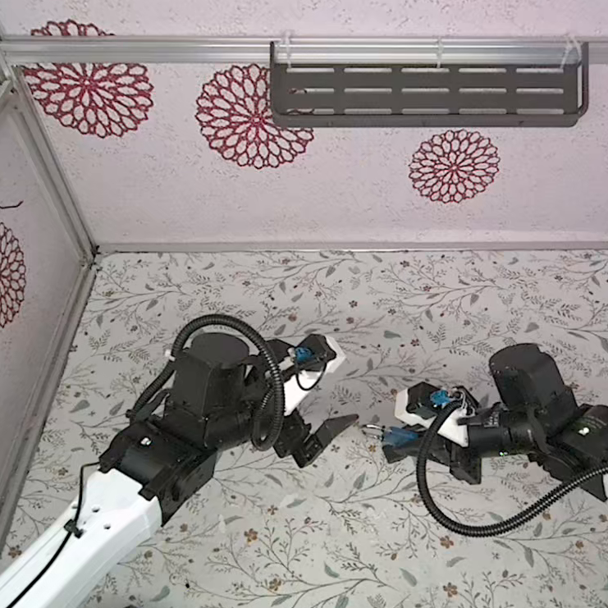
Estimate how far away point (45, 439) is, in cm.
97.0
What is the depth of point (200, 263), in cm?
121.5
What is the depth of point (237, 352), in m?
0.588
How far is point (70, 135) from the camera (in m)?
1.069
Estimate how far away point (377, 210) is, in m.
1.222
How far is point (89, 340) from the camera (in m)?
1.091
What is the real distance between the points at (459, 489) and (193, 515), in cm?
39.7
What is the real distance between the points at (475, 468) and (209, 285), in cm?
66.5
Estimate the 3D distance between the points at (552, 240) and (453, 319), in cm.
32.2
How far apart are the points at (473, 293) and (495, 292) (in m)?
0.041
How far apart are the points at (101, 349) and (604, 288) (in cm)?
94.2
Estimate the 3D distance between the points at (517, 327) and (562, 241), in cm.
27.4
